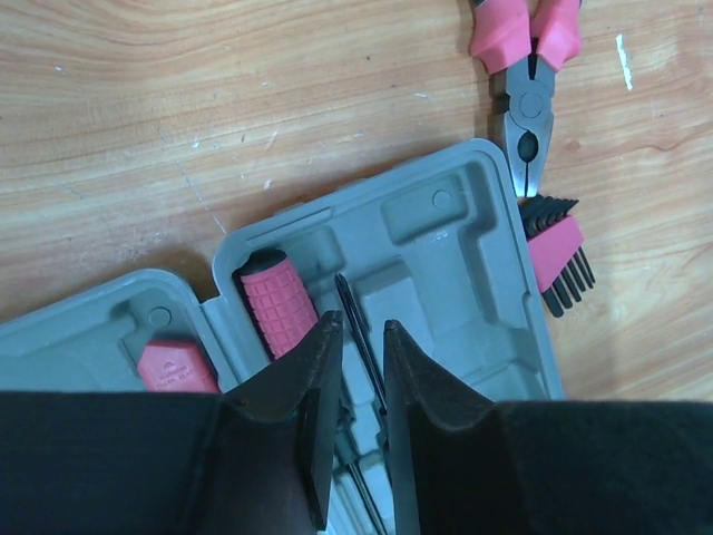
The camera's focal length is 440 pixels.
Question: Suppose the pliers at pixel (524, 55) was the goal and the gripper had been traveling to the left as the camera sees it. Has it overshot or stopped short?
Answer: Overshot.

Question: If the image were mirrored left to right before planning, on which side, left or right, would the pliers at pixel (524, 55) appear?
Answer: Left.

